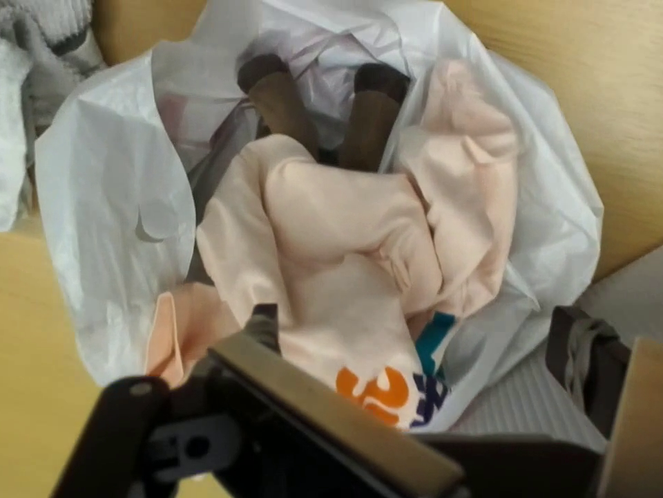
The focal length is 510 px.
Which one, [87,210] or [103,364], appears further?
[103,364]

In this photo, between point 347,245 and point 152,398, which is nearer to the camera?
point 152,398

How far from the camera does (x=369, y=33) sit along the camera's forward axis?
0.925 ft

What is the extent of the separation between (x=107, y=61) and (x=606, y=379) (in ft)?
1.126

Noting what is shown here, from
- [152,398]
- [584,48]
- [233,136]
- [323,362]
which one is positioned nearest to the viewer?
[152,398]

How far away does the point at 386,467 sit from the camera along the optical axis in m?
0.076

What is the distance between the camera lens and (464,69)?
0.895 ft

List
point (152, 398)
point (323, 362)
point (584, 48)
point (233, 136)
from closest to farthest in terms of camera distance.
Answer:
1. point (152, 398)
2. point (323, 362)
3. point (584, 48)
4. point (233, 136)

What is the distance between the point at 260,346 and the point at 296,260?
0.164 m

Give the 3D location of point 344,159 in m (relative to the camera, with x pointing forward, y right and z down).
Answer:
(0.310, 0.008, -0.055)

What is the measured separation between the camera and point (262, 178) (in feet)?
0.942

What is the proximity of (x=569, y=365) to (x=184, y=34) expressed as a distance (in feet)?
0.970

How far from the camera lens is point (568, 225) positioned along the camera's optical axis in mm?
282

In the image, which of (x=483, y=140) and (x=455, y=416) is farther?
(x=455, y=416)

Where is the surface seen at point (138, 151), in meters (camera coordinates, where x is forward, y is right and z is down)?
(0.276, -0.106, -0.054)

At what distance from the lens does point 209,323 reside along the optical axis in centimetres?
29.5

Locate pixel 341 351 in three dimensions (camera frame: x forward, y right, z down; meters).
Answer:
(0.256, 0.005, 0.052)

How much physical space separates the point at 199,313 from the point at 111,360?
65 millimetres

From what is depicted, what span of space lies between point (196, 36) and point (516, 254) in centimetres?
22.5

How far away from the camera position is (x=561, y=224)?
284mm

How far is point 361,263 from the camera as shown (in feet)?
0.892

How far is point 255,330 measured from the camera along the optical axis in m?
0.134

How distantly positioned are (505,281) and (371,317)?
0.308 ft
